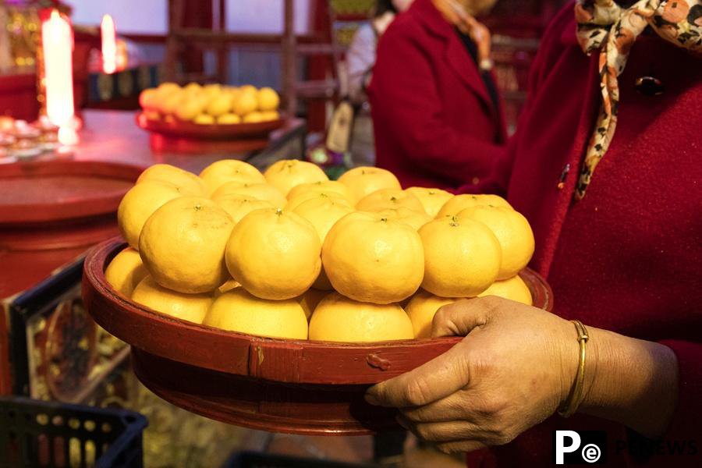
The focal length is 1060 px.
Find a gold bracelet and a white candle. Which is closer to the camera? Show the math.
Gold bracelet: at (579, 375), depth ≈ 74.4 cm
White candle: at (58, 69), depth ≈ 181.3 cm
Compare the depths: 74.4 < 181.3
Closer to the camera: gold bracelet
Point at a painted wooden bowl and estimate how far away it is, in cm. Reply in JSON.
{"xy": [258, 363], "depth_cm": 67.4}
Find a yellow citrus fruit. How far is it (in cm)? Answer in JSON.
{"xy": [358, 321], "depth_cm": 72.4}
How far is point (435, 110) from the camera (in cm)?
165.3
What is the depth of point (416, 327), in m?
0.762
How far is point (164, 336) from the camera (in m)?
0.691
